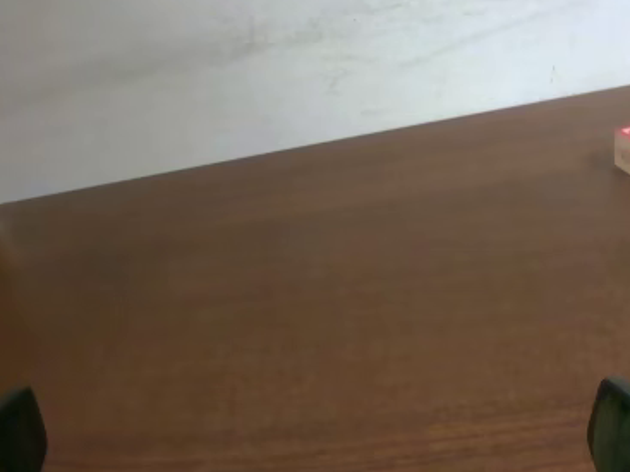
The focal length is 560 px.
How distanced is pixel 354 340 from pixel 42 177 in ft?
1.739

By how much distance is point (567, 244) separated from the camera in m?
0.379

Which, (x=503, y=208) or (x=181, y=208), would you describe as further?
(x=181, y=208)

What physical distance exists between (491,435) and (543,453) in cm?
2.5

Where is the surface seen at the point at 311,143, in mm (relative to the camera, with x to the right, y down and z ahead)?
(-4, -108, 643)

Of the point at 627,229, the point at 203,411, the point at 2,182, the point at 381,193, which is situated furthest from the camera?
the point at 2,182

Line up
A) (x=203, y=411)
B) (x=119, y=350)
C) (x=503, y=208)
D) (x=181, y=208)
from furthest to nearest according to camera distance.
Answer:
(x=181, y=208) → (x=503, y=208) → (x=119, y=350) → (x=203, y=411)

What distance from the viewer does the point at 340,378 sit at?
330 millimetres

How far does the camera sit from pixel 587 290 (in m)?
0.339

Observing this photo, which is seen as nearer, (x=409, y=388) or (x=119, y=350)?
(x=409, y=388)

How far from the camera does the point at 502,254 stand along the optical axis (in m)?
0.388

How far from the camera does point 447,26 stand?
1.823ft

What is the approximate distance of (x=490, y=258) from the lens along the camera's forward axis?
1.271 feet

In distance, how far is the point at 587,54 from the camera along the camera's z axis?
1.826 ft

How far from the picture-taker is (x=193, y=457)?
12.17 inches

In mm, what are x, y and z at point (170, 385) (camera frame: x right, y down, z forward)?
(-92, 95, 360)

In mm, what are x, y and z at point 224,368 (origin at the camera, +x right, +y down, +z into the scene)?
(-58, 85, 362)

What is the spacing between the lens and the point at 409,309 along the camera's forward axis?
364mm

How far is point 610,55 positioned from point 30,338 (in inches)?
23.59

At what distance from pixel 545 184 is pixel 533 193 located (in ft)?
0.050

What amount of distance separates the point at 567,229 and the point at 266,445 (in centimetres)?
25.3

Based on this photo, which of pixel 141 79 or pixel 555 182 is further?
pixel 141 79

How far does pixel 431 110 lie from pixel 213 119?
9.72 inches
